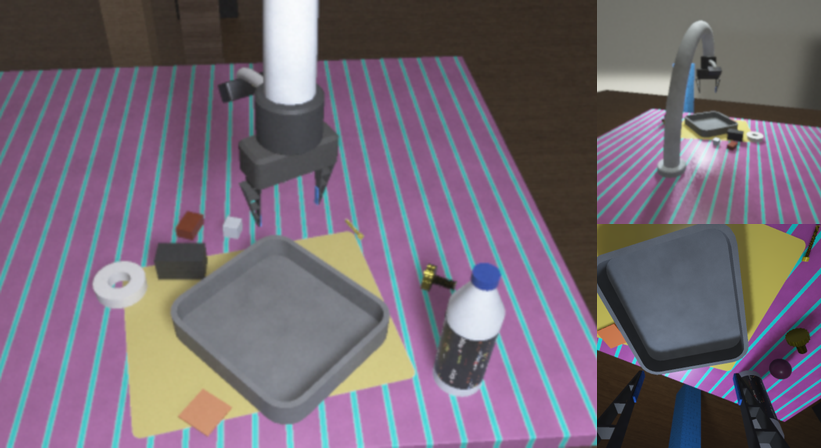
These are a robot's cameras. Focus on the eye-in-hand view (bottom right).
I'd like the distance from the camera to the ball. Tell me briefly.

32.9 cm from the camera.

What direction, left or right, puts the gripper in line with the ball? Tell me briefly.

Easy: right.

